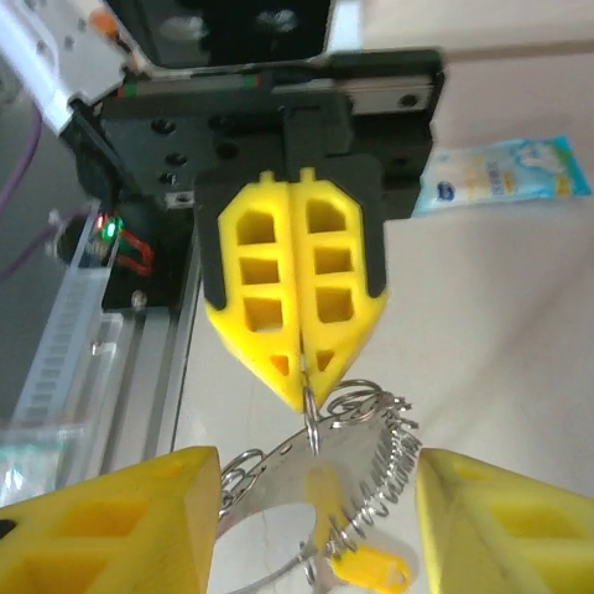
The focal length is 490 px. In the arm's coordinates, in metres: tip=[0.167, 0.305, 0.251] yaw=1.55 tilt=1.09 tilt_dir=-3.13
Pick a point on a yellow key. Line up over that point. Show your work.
Yellow key: at (368, 572)
Going straight down, the gripper lands at: (342, 589)
Offset right in the image ≈ 0.016 m
Offset up in the image ≈ 0.009 m
Image right, in the arm's axes = (cos(yaw), sin(yaw)) = (cos(1.55), sin(1.55)) = (0.021, 1.000)
Image up, in the arm's axes = (-sin(yaw), cos(yaw)) = (-1.000, 0.021)
Move = offset right × image right + offset up × image up = 0.016 × (0.021, 1.000) + 0.009 × (-1.000, 0.021) = (-0.009, 0.016) m
New position = tip + move = (0.167, 0.305) + (-0.009, 0.016) = (0.158, 0.321) m
Distance to move = √((-0.009)² + 0.016²) = 0.018 m
Lined up already (within 0.02 m)? 0.018 < 0.02, so yes
